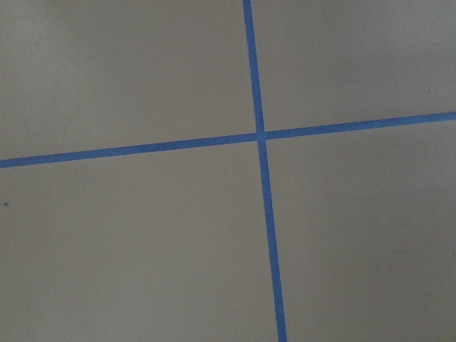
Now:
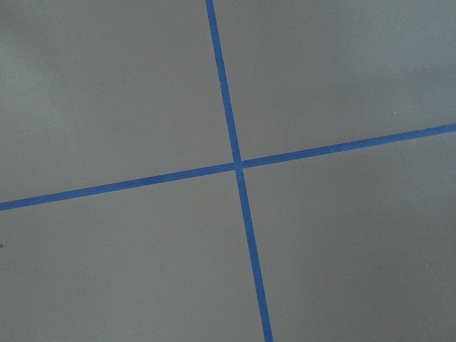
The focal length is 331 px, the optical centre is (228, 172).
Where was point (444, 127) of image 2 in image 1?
out of view
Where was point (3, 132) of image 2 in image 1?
[12, 83]
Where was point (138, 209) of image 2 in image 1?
[152, 175]
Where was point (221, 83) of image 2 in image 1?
[248, 45]
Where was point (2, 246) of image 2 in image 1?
[7, 204]
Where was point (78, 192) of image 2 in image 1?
[89, 152]
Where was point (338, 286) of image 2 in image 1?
[356, 269]
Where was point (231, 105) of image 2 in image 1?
[257, 70]
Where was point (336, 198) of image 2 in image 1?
[362, 178]
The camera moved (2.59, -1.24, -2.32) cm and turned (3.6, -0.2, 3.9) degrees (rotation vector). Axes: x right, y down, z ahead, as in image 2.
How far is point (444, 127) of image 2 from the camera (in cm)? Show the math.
In image 1: out of view, so can't triangulate
Depth by eye ≈ 41.9 cm
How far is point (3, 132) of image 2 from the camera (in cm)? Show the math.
In image 1: (12, 83)
Lens distortion: small
Without the rotation = (12, 83) rotated by (-3.6, 0.2, -3.9) degrees = (12, 120)
Parallax in y = 120 - 132 = -12 px
Pixels from centre = 120 - 172 = -52 px
Depth = (focal length * move down - pixels from centre * move ahead) / parallax = (331 * (-1.24) - (-52) * (-2.32)) / (-12) = (-410.44 - 120.64) / (-12) = -531.08 / (-12) = 44.3 cm
